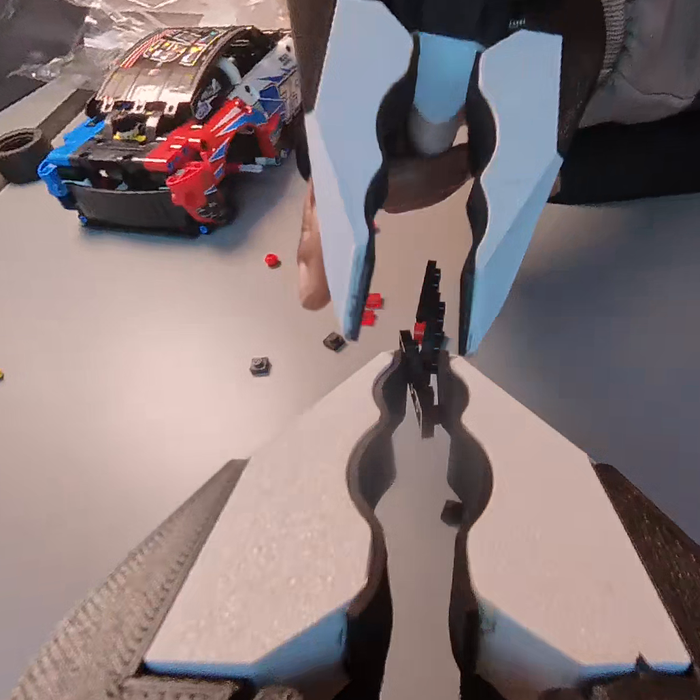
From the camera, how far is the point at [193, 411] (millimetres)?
Close to 270 mm.
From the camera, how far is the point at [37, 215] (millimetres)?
Close to 435 mm.
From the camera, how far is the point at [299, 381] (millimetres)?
Close to 269 mm.
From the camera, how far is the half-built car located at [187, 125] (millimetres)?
Close to 375 mm.
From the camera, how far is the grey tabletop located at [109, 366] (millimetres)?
Close to 306 mm.
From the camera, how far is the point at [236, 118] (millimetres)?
Close to 378 mm.
